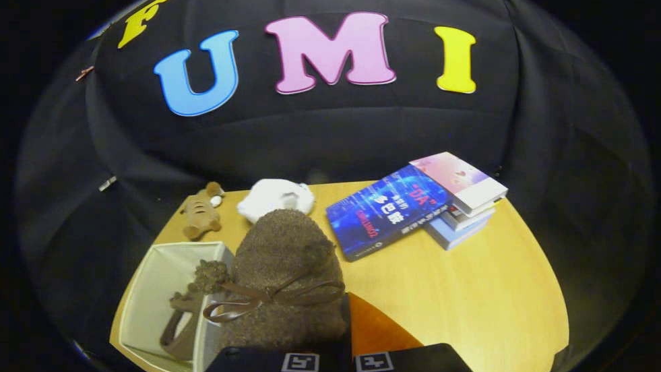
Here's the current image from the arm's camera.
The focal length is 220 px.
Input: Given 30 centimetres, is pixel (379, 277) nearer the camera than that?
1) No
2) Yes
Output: 1
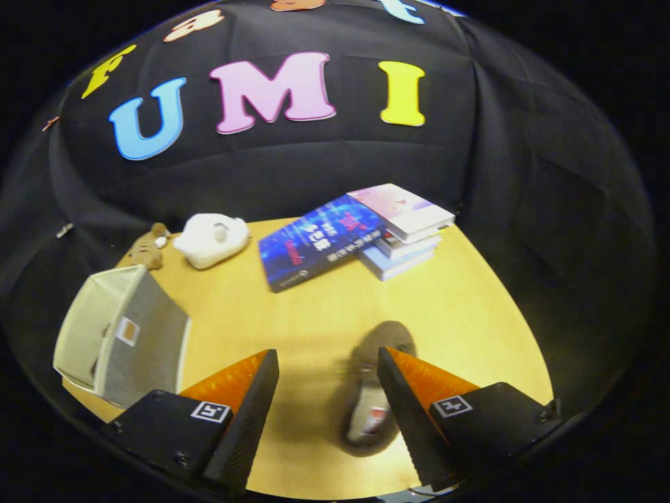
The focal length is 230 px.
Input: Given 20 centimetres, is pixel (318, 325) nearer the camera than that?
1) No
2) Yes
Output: 1
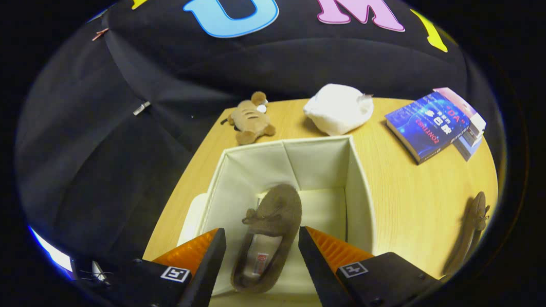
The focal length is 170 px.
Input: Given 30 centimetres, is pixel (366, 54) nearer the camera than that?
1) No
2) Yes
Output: 1
